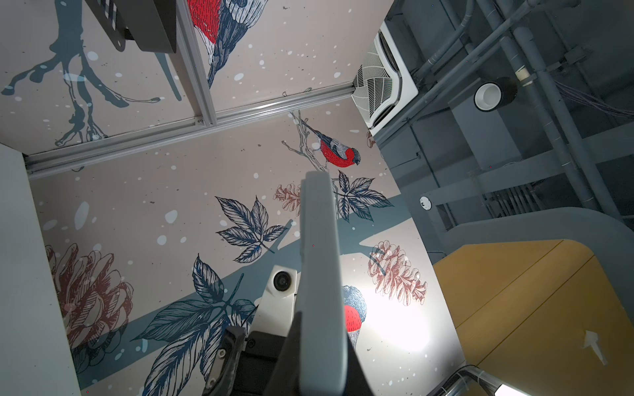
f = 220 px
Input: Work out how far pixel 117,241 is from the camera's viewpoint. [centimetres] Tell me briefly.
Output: Relative to the camera, pixel 117,241 sits at a depth of 57.1 centimeters.
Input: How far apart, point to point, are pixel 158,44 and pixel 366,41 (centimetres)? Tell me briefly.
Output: distance from pixel 158,44 to pixel 366,41 is roughly 62.0 centimeters
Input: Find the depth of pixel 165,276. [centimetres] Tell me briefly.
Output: Pixel 165,276 has a depth from the camera of 57.8 centimeters.
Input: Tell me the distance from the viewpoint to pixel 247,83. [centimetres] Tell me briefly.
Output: Along the camera's viewing axis, pixel 247,83 is 64.0 centimeters out.
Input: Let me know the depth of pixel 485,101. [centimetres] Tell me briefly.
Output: The camera sees pixel 485,101 at a depth of 141.4 centimeters.
